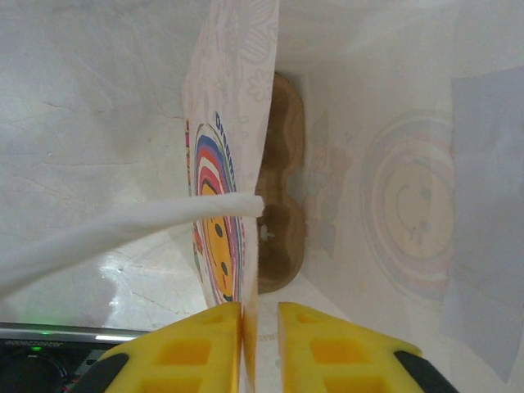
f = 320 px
Moving straight along its axis, the tool tip reaches the level of the brown cup carrier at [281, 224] after 0.22 m.
Compared with the jaws, the brown cup carrier is off to the right.
